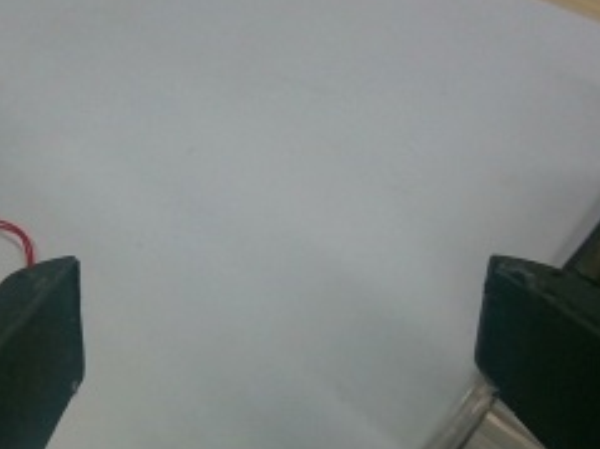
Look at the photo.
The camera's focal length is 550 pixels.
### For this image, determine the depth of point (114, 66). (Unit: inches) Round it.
about 12 inches

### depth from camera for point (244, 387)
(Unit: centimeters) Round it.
about 20 centimeters

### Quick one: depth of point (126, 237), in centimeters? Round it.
about 24 centimeters

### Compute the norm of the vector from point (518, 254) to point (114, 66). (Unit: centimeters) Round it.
about 24 centimeters

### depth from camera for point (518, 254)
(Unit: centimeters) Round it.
about 25 centimeters

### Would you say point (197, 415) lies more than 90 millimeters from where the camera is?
yes

